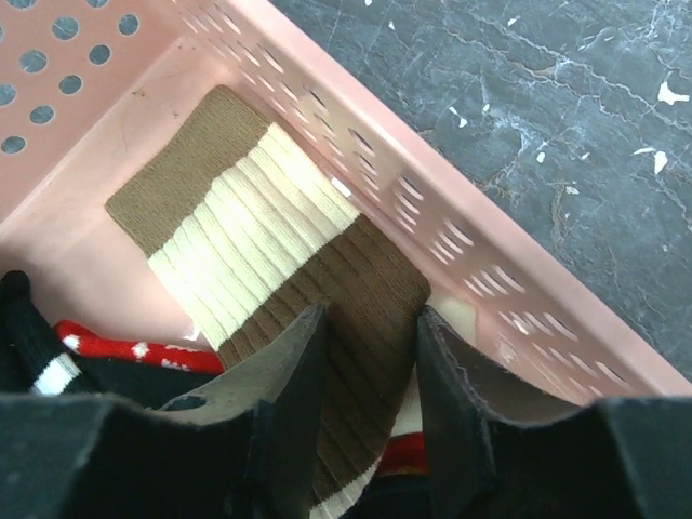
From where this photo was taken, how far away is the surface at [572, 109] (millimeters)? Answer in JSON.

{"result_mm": 167}

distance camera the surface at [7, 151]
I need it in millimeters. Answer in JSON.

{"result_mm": 170}

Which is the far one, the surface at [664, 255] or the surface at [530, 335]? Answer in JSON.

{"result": "surface at [664, 255]"}

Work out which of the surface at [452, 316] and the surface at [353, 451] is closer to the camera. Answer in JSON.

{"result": "surface at [353, 451]"}

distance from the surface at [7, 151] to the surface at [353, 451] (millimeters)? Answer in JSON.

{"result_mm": 156}

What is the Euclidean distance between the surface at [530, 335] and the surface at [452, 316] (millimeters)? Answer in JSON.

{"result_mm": 31}

